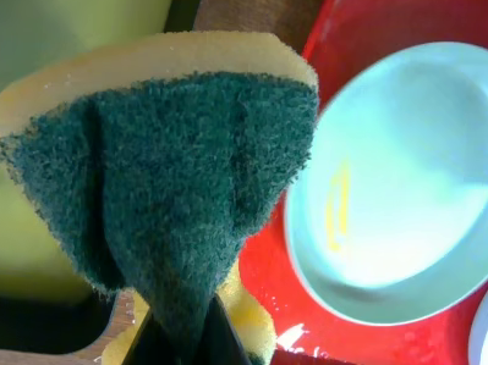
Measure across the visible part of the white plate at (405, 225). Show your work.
Physical size ≈ 19.5 cm
Opposite edges: (358, 321), (475, 47)
Size in pixels = √((475 − 358)² + (321 − 47)²) = 298 px
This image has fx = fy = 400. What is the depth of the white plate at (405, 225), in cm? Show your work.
Depth = focal length × physical size / size in pixels = 400 × 19.5 / 298 = 26.2 cm
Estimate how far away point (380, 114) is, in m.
0.25
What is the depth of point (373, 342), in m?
0.30
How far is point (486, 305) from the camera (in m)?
0.31
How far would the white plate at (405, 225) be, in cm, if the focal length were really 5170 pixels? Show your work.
Depth = focal length × physical size / size in pixels = 5170 × 19.5 / 298 = 338.3 cm
